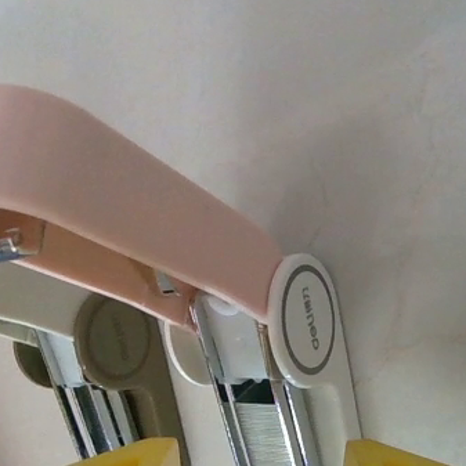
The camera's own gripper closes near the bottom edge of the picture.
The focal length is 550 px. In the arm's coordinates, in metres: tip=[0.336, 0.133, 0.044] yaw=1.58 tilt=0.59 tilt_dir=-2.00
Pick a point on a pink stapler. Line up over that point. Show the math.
Pink stapler: pixel (98, 202)
Spot straight below the gripper: (306, 422)
Gap right in the picture ≈ -0.009 m
Gap up in the picture ≈ 0.046 m
Picture right, in the arm's axes = (cos(yaw), sin(yaw)) = (cos(1.58), sin(1.58)) = (-0.009, 1.000)
Picture up, in the arm's axes = (-sin(yaw), cos(yaw)) = (-1.000, -0.009)
Move = gap right × picture right + gap up × picture up = -0.009 × (-0.009, 1.000) + 0.046 × (-1.000, -0.009) = (-0.046, -0.009) m
Goal = tip + move = (0.336, 0.133) + (-0.046, -0.009) = (0.290, 0.124) m
Distance to move = √((-0.046)² + (-0.009)²) = 0.047 m
Lined up before moving (within 0.02 m)? 0.047 ≥ 0.02, so no
